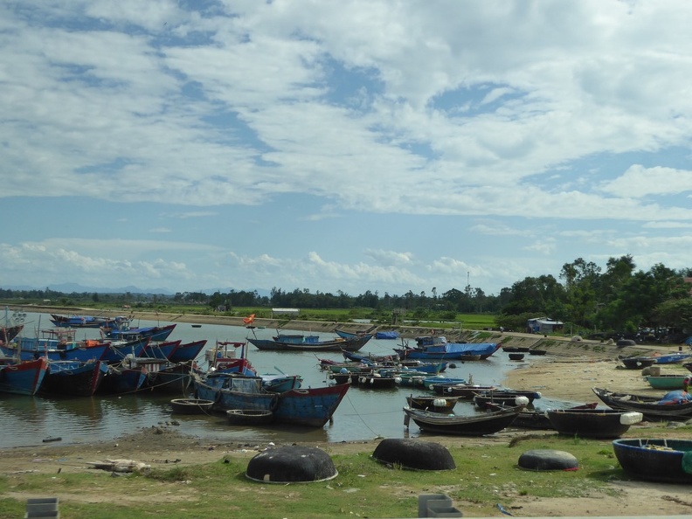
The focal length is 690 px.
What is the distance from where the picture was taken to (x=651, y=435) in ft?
59.6

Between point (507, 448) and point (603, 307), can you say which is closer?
point (507, 448)

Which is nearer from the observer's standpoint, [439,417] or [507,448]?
[507,448]

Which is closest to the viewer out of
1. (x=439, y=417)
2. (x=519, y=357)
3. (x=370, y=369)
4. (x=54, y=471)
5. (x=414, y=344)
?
(x=54, y=471)

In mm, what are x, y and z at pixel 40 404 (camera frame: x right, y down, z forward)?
(-13064, 6186, 29500)

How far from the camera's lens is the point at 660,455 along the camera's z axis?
11641 mm

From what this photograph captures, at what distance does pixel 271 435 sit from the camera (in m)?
22.3

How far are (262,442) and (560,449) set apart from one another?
853 centimetres

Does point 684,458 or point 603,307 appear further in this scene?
point 603,307

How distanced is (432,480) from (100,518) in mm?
5746

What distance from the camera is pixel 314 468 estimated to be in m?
12.1

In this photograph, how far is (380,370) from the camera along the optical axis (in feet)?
126

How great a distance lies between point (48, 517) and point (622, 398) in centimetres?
2142

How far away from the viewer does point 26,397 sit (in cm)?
3114

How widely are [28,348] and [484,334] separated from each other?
4929 cm

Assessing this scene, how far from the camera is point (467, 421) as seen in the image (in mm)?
20375

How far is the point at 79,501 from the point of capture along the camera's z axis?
10766 millimetres

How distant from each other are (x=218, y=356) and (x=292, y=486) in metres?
25.2

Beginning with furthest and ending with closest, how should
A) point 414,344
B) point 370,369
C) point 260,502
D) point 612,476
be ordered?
point 414,344 > point 370,369 > point 612,476 > point 260,502

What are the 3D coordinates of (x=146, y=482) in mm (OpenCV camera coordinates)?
(-3631, 4060, 12539)

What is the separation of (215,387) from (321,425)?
5.87m

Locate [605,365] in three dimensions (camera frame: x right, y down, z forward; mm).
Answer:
(16858, 6885, 44719)

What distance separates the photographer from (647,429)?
19984 millimetres
